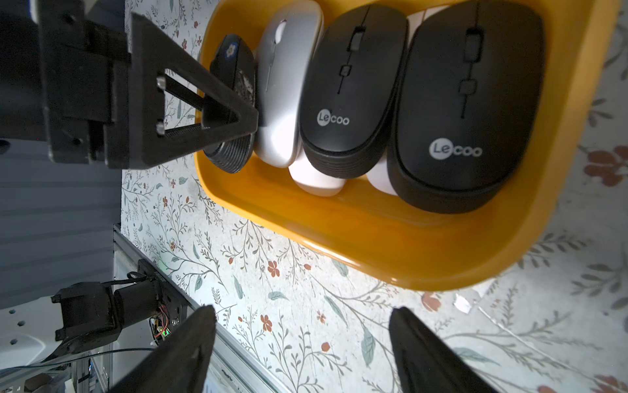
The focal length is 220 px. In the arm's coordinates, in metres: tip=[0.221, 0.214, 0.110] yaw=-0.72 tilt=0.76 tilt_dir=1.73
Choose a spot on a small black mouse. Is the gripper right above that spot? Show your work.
Small black mouse: at (232, 67)
Going straight down, the gripper lands at: (381, 259)
Offset right in the picture ≈ -0.076 m
Offset up in the picture ≈ 0.132 m
Picture right, in the arm's axes = (cos(yaw), sin(yaw)) = (cos(-0.72), sin(-0.72)) = (0.752, -0.659)
Picture up, in the arm's axes = (-sin(yaw), cos(yaw)) = (0.659, 0.752)
Move = offset right × picture right + offset up × picture up = -0.076 × (0.752, -0.659) + 0.132 × (0.659, 0.752) = (0.030, 0.149) m
Target = tip + move = (0.221, 0.214) + (0.030, 0.149) = (0.251, 0.363) m
Distance to move = √(0.030² + 0.149²) = 0.152 m
Lined up (within 0.02 m)? 0.152 ≥ 0.02, so no
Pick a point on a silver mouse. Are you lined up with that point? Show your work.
Silver mouse: at (293, 33)
Going straight down, the gripper lands at: (381, 259)
Offset right in the picture ≈ -0.040 m
Offset up in the picture ≈ 0.151 m
Picture right, in the arm's axes = (cos(yaw), sin(yaw)) = (cos(-0.72), sin(-0.72)) = (0.752, -0.659)
Picture up, in the arm's axes = (-sin(yaw), cos(yaw)) = (0.659, 0.752)
Move = offset right × picture right + offset up × picture up = -0.040 × (0.752, -0.659) + 0.151 × (0.659, 0.752) = (0.069, 0.140) m
Target = tip + move = (0.221, 0.214) + (0.069, 0.140) = (0.290, 0.354) m
Distance to move = √(0.069² + 0.140²) = 0.156 m
Lined up (within 0.02 m)? 0.156 ≥ 0.02, so no
